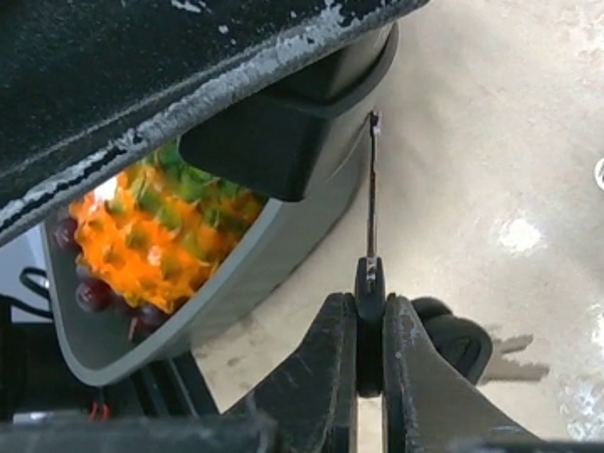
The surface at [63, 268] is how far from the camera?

Around 456 millimetres.

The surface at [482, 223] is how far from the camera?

Around 284 millimetres.

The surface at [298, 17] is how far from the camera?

Around 73 millimetres.

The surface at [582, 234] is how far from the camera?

Around 248 millimetres.

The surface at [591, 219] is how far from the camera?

Around 247 millimetres.

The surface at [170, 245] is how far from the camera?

Around 317 millimetres.

